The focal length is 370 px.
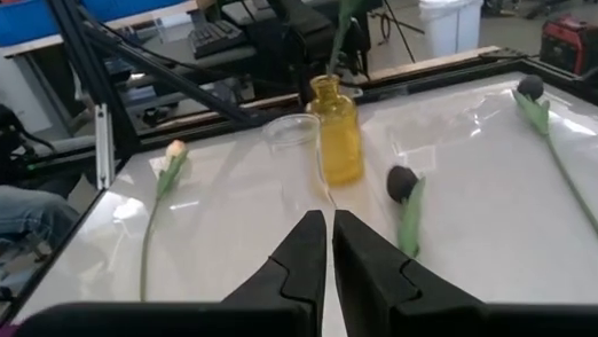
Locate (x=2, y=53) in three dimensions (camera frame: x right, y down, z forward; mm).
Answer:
(-1749, -679, 2121)

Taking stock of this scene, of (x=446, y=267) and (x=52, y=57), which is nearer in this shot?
(x=446, y=267)

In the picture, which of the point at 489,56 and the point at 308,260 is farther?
the point at 489,56

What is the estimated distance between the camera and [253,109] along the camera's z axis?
69.3 cm

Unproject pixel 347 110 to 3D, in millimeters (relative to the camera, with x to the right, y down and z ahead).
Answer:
(57, -68, 432)

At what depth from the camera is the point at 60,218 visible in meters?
1.188

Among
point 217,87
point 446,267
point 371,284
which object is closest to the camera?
point 371,284

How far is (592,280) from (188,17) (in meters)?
2.526

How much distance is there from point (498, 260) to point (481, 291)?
0.130 feet

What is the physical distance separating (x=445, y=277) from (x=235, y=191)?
28.9cm

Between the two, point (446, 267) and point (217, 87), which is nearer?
point (446, 267)

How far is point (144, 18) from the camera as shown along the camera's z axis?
217.2 centimetres

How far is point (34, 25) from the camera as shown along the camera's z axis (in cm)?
209.5

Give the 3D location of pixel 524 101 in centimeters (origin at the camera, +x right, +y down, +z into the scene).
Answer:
(31.7, -9.4, 51.7)

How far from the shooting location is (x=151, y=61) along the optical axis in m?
0.603

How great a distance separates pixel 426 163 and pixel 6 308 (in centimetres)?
50.1

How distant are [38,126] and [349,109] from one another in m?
3.016

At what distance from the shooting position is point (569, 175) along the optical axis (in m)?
0.394

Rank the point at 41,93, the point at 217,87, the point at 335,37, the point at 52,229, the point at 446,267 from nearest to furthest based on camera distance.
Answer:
the point at 446,267 → the point at 335,37 → the point at 217,87 → the point at 52,229 → the point at 41,93

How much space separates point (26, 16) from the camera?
2.062 meters

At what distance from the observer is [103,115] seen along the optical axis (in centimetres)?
62.8

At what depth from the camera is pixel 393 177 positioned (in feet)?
1.318

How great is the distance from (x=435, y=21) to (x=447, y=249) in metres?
3.030
